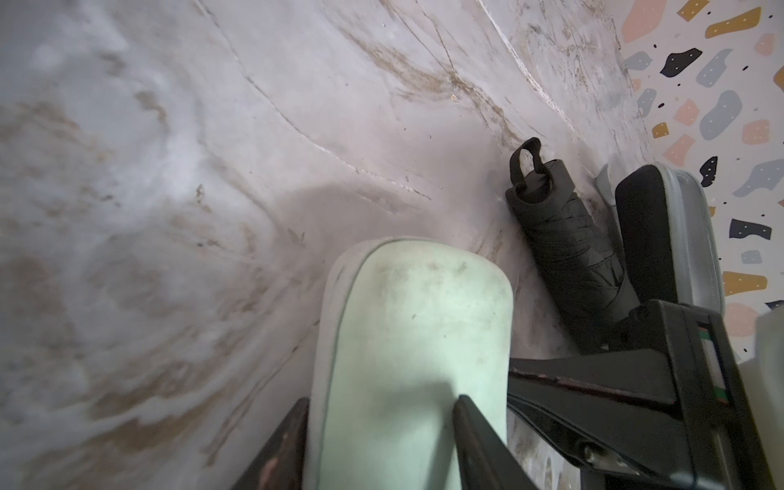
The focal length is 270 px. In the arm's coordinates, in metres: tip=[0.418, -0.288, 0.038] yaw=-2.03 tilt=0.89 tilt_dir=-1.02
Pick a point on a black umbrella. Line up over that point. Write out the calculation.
Black umbrella: pixel (564, 242)
Spot straight below the gripper: (387, 410)
Offset right in the image ~ 0.137 m
Offset up in the image ~ 0.078 m
Image right, in the arm's axes = (cos(yaw), sin(yaw)) = (cos(-2.03), sin(-2.03)) = (-0.443, -0.896)
Image up, in the arm's axes = (-sin(yaw), cos(yaw)) = (0.896, -0.443)
Move = offset right * image right + offset up * image up = 0.137 * (-0.443, -0.896) + 0.078 * (0.896, -0.443) = (0.009, -0.157) m
New position = tip + move = (0.418, -0.288) + (0.009, -0.157) = (0.427, -0.445) m
Distance to move = sqrt(0.009**2 + (-0.157)**2) = 0.157 m
Lined up already (within 0.02 m)? 0.157 >= 0.02, so no
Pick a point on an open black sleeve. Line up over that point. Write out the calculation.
Open black sleeve: pixel (662, 237)
Spot straight below the gripper: (387, 410)
Offset right in the image ~ 0.257 m
Offset up in the image ~ 0.096 m
Image right, in the arm's axes = (cos(yaw), sin(yaw)) = (cos(-2.03), sin(-2.03)) = (-0.443, -0.896)
Image up, in the arm's axes = (-sin(yaw), cos(yaw)) = (0.896, -0.443)
Move = offset right * image right + offset up * image up = 0.257 * (-0.443, -0.896) + 0.096 * (0.896, -0.443) = (-0.028, -0.273) m
New position = tip + move = (0.418, -0.288) + (-0.028, -0.273) = (0.390, -0.561) m
Distance to move = sqrt((-0.028)**2 + (-0.273)**2) = 0.274 m
Lined up already (within 0.02 m)? 0.274 >= 0.02, so no
